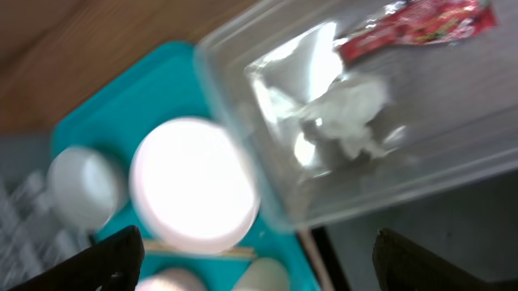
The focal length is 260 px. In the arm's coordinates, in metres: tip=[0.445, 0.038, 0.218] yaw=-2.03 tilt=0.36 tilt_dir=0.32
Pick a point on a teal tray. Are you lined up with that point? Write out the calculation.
Teal tray: pixel (154, 94)
Spot straight below the gripper: (306, 141)
Gap right in the image ≈ -0.209 m
Gap up in the image ≈ 0.055 m
Image right, in the arm's axes = (cos(yaw), sin(yaw)) = (cos(-2.03), sin(-2.03)) = (-0.443, -0.896)
Image up, in the arm's axes = (-sin(yaw), cos(yaw)) = (0.896, -0.443)
Move = gap right × image right + gap up × image up = -0.209 × (-0.443, -0.896) + 0.055 × (0.896, -0.443) = (0.142, 0.163) m
Goal = tip + move = (0.445, 0.038) + (0.142, 0.163) = (0.587, 0.201) m
Length of the move = √(0.142² + 0.163²) = 0.216 m
Lined up (within 0.02 m)? 0.216 ≥ 0.02, so no
